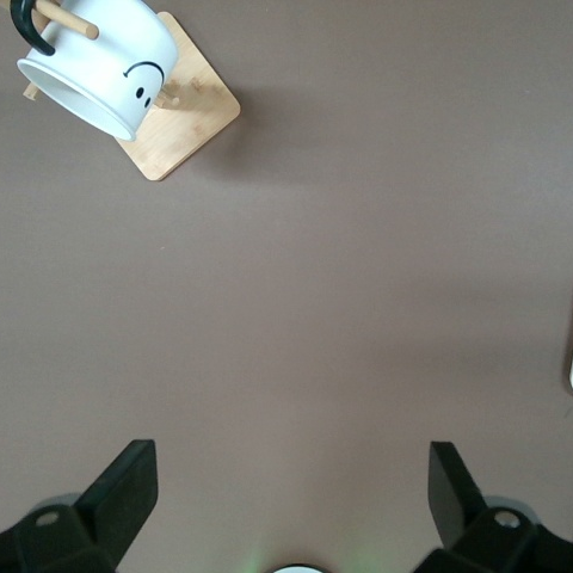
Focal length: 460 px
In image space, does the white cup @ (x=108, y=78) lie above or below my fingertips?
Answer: above
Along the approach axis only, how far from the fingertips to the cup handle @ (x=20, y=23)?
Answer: around 164 millimeters
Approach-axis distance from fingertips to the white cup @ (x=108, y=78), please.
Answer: around 196 millimeters
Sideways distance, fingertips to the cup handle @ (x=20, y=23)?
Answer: left 192 millimeters
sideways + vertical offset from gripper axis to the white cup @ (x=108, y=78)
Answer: left 150 millimeters; up 205 millimeters
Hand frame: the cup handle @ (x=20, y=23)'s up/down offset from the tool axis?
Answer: up 229 millimeters
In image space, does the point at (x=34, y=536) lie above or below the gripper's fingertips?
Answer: below
